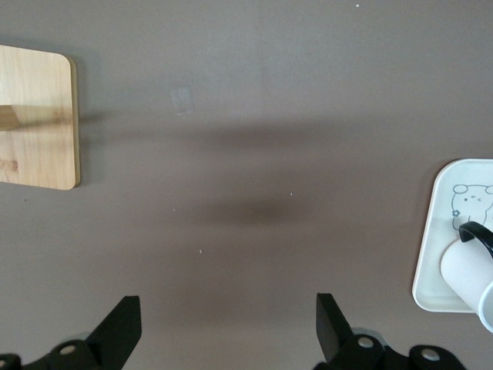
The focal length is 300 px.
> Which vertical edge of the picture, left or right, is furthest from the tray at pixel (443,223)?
left
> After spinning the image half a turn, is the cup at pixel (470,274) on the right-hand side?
no
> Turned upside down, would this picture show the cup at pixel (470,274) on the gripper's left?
yes
